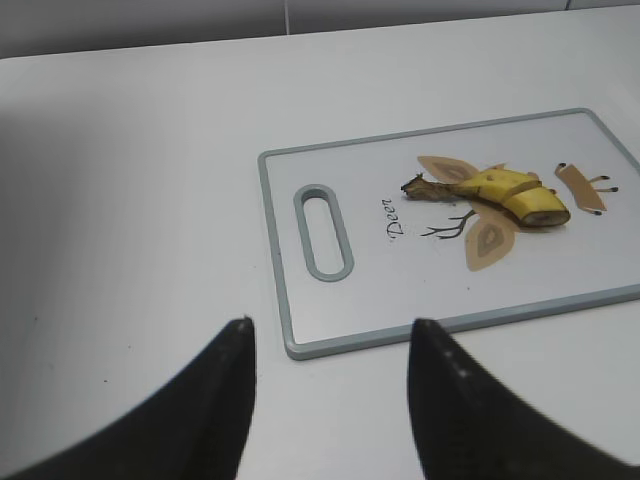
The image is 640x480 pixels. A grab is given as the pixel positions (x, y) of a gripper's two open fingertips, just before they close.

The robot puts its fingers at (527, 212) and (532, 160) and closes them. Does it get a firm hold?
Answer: No

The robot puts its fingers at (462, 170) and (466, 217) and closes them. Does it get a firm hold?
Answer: Yes

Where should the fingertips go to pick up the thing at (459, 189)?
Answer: [[469, 217], [481, 165]]

